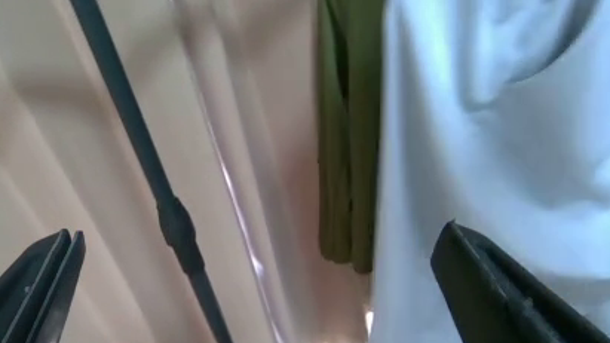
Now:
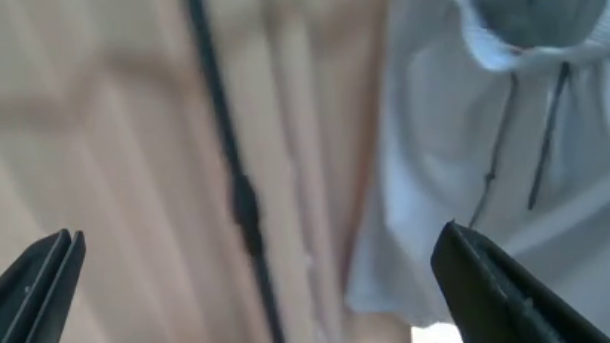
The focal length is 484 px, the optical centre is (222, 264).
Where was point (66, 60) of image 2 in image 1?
out of view
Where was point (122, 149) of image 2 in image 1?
[48, 177]
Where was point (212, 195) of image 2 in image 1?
[149, 213]
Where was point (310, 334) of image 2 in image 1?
[266, 338]
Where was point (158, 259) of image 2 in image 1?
[101, 284]
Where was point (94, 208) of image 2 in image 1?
[26, 241]
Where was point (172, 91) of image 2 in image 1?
[94, 113]
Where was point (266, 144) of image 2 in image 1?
[197, 157]
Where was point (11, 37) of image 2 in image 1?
out of view
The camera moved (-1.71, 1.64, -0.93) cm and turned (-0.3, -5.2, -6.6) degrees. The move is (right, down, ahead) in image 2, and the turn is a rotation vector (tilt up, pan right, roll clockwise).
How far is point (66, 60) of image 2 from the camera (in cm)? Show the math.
Same point in image 1: out of view, so can't triangulate
Depth by eye ≈ 53.6 cm
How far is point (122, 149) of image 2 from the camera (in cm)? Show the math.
Same point in image 1: (48, 177)
Lens distortion: small
Corrected for the turn = (48, 177) rotated by (0.3, 5.2, 6.6) degrees = (107, 160)
Shift in x = 107 − 122 = -15 px
Pixels from centre = 107 − 222 = -115 px
Depth = (focal length × move right − pixels from centre × move ahead) ÷ shift = (484 × (-1.71) − (-115) × (-0.93)) ÷ (-15) = (-827.64 − 106.95) ÷ (-15) = -934.59 ÷ (-15) = 62.3 cm
